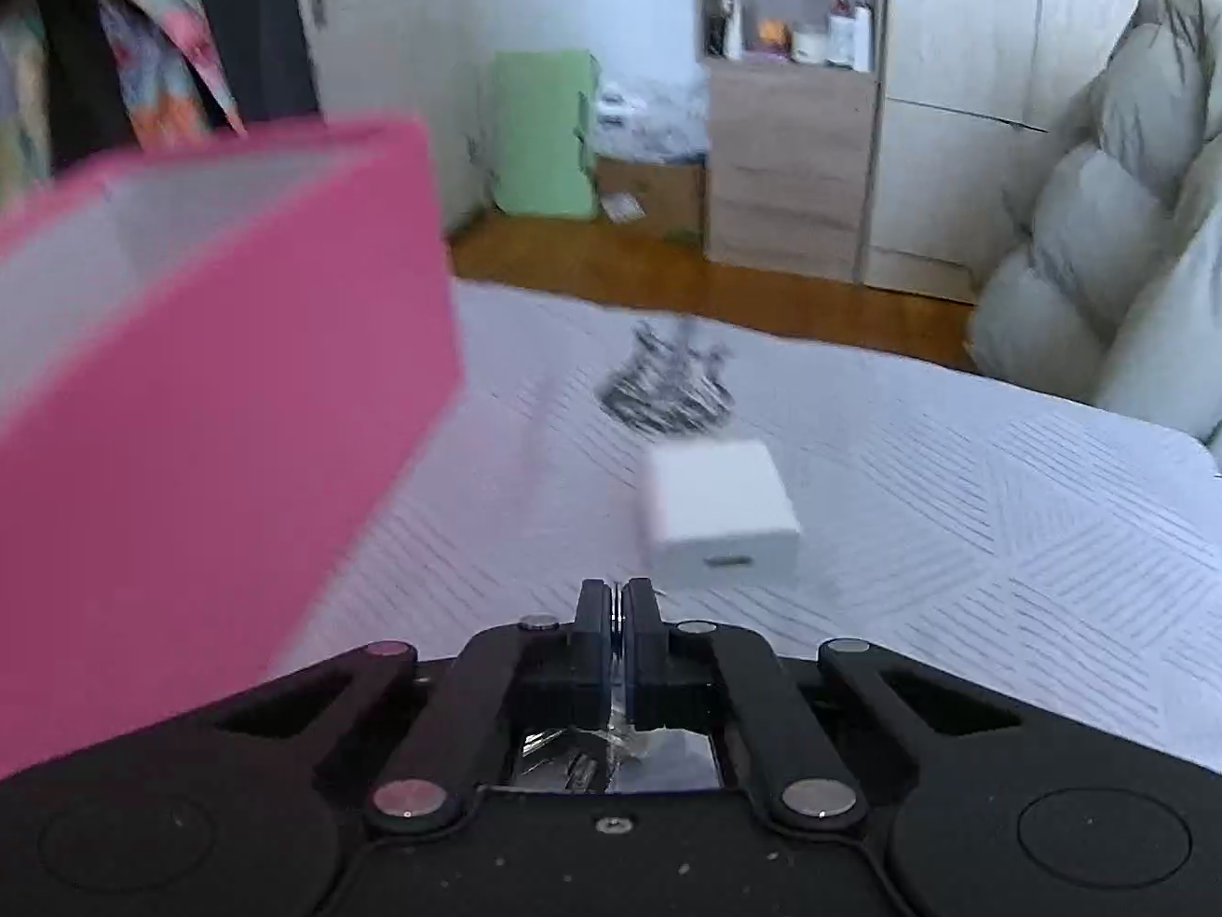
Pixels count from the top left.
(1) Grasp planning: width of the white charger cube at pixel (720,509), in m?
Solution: 0.043 metres.
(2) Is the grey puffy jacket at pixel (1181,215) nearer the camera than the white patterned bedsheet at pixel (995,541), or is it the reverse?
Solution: The white patterned bedsheet.
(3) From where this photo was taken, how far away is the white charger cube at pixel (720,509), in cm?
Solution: 19.5 centimetres.
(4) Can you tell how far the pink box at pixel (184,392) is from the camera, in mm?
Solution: 132 millimetres.
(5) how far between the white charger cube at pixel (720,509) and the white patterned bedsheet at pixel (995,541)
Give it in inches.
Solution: 3.8 inches.
